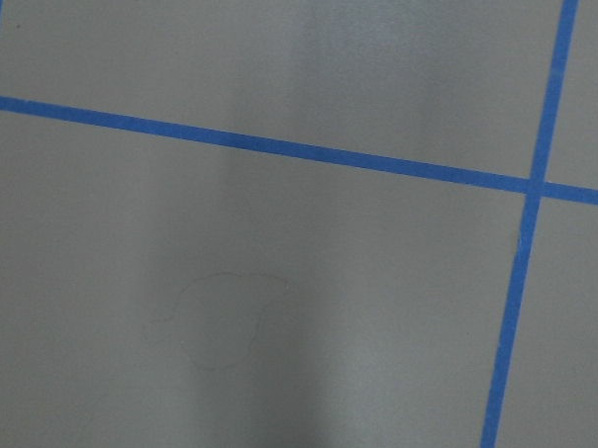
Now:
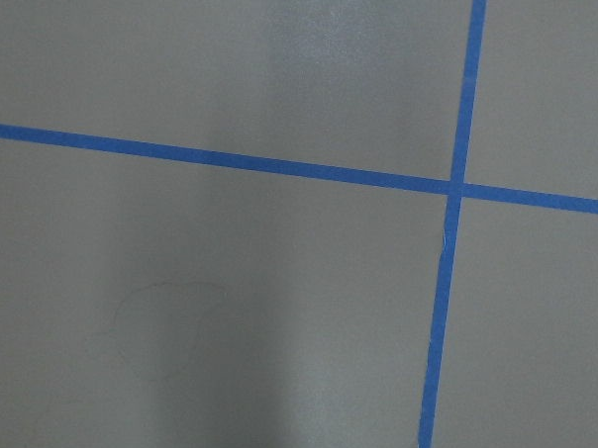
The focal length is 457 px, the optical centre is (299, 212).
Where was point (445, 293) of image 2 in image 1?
[517, 297]
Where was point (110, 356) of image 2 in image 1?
[169, 342]
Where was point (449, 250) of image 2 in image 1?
[524, 252]
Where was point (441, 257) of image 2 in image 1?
[514, 259]
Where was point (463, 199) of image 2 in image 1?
[543, 198]
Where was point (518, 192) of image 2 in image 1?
out of view
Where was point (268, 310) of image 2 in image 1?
[330, 304]
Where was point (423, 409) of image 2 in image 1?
[487, 416]
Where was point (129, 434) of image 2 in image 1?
[185, 421]
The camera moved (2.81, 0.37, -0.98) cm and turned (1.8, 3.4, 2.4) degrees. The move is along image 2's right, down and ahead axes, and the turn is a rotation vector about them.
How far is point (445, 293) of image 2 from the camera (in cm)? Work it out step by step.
Same point in image 1: (517, 297)
Lens distortion: small
Without the rotation = (517, 297) rotated by (-1.8, -3.4, -2.4) degrees = (489, 301)
Parallax in x = 489 − 445 = 44 px
Pixels from centre = 489 − 299 = 190 px
Depth = (focal length × move right − pixels from centre × move ahead) ÷ parallax = (457 × 2.81 − 190 × (-0.98)) ÷ 44 = (1284.17 − (-186.2)) ÷ 44 = 1470.37 ÷ 44 = 33.4 cm
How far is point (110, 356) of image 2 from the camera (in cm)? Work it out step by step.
Same point in image 1: (169, 342)
Lens distortion: small
Without the rotation = (169, 342) rotated by (-1.8, -3.4, -2.4) degrees = (144, 366)
Parallax in x = 144 − 110 = 34 px
Pixels from centre = 144 − 299 = -155 px
Depth = (focal length × move right − pixels from centre × move ahead) ÷ parallax = (457 × 2.81 − (-155) × (-0.98)) ÷ 34 = (1284.17 − 151.9) ÷ 34 = 1132.27 ÷ 34 = 33.3 cm
